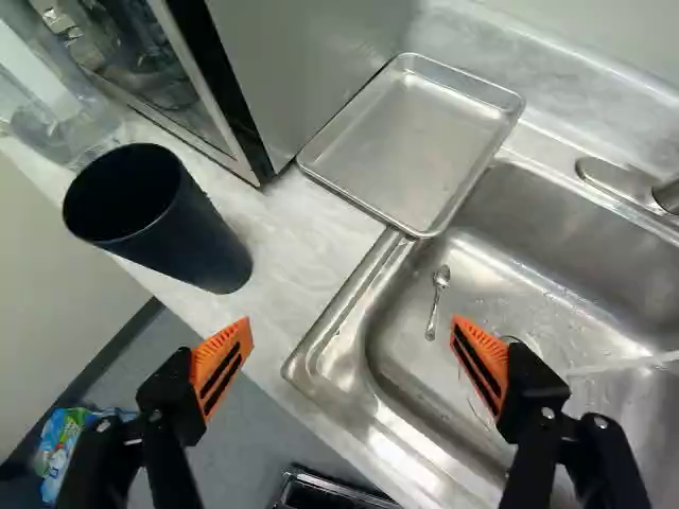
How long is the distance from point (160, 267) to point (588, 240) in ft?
1.950

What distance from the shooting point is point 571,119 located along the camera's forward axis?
409 millimetres

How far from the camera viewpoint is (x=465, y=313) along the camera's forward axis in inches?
20.51

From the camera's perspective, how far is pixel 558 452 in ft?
0.297

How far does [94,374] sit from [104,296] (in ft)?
1.492

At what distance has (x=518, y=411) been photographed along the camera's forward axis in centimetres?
11.1

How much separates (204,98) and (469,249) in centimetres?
51.7

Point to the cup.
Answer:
[157, 220]

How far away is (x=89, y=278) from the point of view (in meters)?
0.830

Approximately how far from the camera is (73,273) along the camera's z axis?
2.547 ft

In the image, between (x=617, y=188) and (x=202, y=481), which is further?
(x=202, y=481)

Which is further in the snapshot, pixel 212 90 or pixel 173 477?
pixel 212 90

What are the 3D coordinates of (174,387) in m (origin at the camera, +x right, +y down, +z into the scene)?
(-0.079, 0.055, 0.112)

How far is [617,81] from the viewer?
0.346 metres

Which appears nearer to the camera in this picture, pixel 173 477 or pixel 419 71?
pixel 173 477

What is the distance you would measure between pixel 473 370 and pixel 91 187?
30.6cm

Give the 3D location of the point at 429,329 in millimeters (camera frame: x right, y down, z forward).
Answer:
(159, 130, 512)

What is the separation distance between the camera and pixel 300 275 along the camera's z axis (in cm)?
34.0
